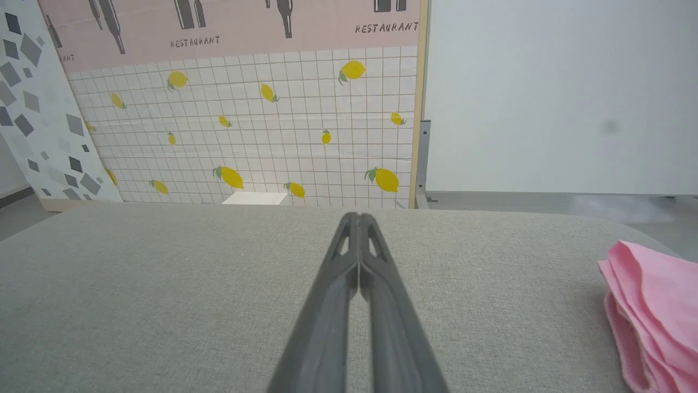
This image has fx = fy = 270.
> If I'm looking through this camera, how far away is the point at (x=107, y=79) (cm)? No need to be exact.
About 94 centimetres from the camera.
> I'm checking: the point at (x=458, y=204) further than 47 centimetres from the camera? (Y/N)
Y
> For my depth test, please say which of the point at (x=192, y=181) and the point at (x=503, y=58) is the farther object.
The point at (x=192, y=181) is the farther one.
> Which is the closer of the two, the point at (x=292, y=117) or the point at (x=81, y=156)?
The point at (x=292, y=117), by the look of it.
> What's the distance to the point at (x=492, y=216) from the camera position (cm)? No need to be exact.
42 centimetres, roughly.
